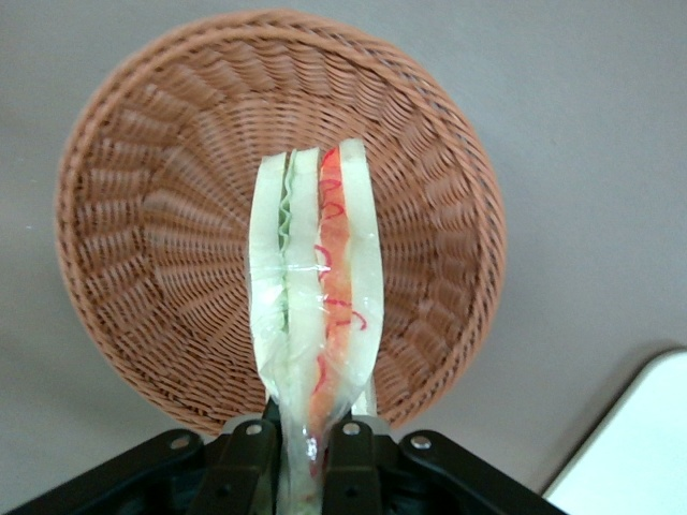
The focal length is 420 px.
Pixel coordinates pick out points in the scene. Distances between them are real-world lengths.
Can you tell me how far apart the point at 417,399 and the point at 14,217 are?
1.119 feet

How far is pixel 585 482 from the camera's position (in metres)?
0.365

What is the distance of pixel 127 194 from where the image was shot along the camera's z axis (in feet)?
0.969

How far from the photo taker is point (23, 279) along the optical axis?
13.55 inches

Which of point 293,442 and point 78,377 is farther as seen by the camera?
point 78,377

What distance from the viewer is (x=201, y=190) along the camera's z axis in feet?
0.996

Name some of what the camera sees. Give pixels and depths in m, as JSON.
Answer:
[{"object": "basket", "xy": [141, 215], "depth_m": 0.310}, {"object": "sandwich", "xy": [315, 311], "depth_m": 0.144}]

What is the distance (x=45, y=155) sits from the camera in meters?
0.313

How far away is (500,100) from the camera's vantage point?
283mm

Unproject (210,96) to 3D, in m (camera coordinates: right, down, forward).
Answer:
(-0.089, -0.110, 0.273)

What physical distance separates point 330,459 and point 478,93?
0.855 ft

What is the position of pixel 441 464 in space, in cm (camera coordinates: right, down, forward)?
(2.3, 4.8, 10.0)

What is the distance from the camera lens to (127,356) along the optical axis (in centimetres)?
30.3

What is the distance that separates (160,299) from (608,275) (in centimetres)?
34.6

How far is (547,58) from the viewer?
27.3 centimetres

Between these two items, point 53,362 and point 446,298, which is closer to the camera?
point 446,298

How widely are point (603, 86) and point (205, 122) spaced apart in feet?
0.887

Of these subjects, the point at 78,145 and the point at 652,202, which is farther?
the point at 652,202
